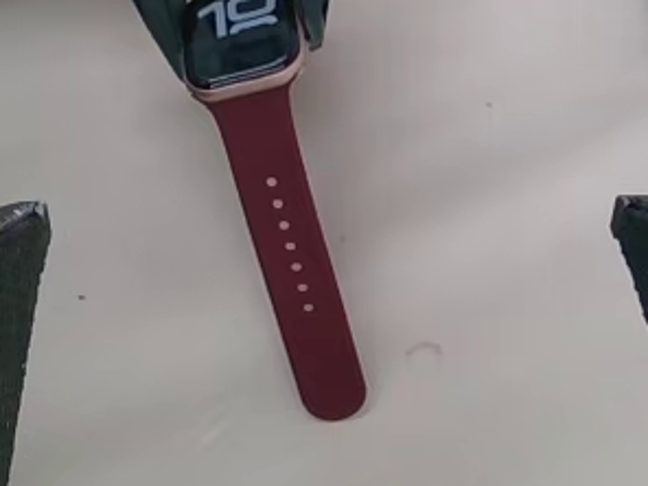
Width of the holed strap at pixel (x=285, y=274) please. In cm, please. Probably around 1.9 centimeters.
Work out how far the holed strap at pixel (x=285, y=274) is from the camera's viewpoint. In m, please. Around 0.239 meters.
